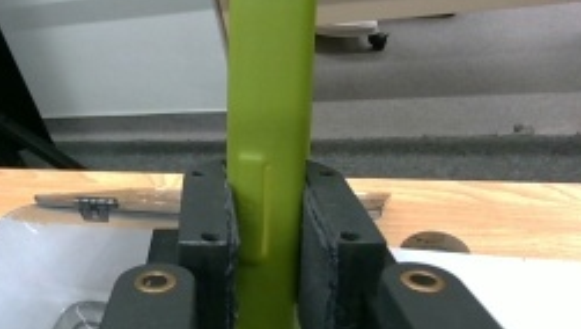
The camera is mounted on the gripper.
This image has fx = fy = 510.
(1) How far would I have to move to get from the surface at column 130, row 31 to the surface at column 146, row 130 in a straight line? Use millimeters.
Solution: 371 millimeters
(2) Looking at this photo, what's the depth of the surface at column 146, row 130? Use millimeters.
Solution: 1707 millimeters
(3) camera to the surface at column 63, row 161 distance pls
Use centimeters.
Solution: 147.7 centimeters
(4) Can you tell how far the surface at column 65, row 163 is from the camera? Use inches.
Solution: 58.2 inches
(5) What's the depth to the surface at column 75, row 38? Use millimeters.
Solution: 1518 millimeters
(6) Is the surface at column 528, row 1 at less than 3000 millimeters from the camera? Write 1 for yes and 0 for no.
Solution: 1
